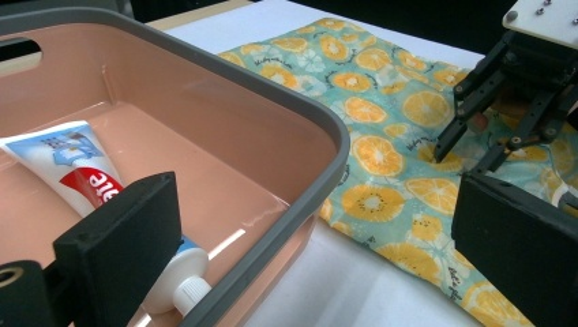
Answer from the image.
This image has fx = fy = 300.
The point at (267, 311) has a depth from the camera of 16.7 cm.
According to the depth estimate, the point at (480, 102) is 25.9 cm from the camera.
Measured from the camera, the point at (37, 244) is 18.2 cm away.
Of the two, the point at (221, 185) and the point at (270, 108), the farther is the point at (221, 185).
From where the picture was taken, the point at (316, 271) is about 18.7 cm away.
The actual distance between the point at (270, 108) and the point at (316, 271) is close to 10.9 cm.
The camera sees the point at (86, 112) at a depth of 27.4 cm.
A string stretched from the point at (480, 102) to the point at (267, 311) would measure 24.6 cm.
